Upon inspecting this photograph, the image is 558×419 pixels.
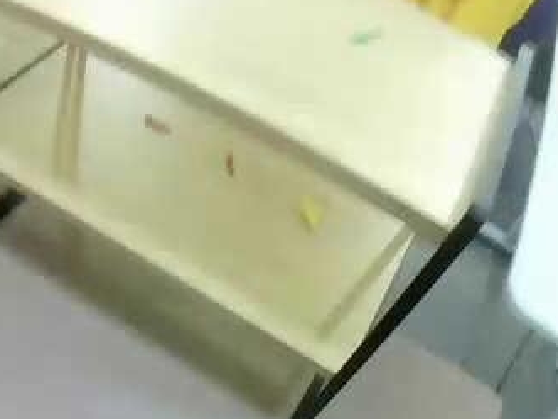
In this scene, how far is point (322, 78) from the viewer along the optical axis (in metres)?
0.367

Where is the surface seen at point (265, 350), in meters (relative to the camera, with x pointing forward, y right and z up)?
(0.628, -0.013, -0.148)

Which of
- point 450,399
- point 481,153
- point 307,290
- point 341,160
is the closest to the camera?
point 341,160

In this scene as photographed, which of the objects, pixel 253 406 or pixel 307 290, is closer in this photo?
pixel 307 290

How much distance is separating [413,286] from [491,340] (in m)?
1.332

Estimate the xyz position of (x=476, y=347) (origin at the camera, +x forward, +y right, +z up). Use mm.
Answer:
(1524, 525, -349)

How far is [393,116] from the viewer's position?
362mm

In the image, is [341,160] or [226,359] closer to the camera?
[341,160]

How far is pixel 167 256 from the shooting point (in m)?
0.474

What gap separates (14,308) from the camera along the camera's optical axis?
1.897 feet

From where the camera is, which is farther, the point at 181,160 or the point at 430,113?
the point at 181,160

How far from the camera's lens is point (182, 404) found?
567 mm

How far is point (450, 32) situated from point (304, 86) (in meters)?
0.161

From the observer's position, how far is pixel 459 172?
34.8cm

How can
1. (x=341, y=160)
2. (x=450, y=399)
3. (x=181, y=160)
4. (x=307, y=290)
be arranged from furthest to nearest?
(x=450, y=399)
(x=181, y=160)
(x=307, y=290)
(x=341, y=160)

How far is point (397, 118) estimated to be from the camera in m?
0.363

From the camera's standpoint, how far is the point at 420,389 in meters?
0.651

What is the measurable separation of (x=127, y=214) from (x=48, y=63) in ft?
0.696

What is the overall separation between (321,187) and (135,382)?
260mm

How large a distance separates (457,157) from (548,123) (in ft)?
2.589

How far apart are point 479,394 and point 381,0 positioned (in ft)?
1.508

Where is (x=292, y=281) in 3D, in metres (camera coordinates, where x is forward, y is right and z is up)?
(0.492, 0.011, -0.058)

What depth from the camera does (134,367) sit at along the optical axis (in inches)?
22.67
